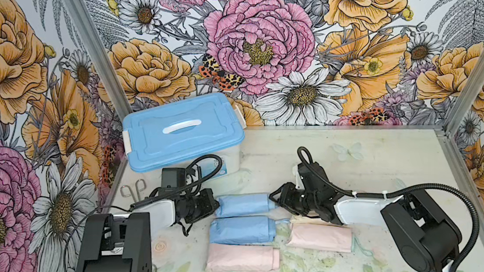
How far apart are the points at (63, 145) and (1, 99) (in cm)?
21.7
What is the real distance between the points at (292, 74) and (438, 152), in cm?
58.2
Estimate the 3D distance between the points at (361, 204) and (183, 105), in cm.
66.6
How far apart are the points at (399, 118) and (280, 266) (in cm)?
73.2
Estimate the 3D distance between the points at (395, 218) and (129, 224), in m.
0.432
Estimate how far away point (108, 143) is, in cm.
111.5
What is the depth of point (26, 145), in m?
0.742
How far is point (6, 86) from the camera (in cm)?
68.9
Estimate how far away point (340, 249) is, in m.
0.910
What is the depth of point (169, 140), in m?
0.968
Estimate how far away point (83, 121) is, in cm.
96.1
